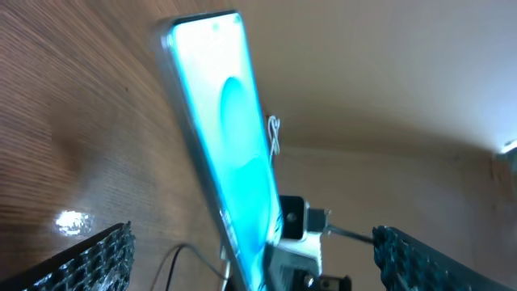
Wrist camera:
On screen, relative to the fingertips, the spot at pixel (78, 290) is lower.
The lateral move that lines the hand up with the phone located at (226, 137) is 1.4 cm left.
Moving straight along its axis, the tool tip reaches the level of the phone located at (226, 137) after 3.6 cm.
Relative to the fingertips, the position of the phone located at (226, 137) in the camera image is higher.
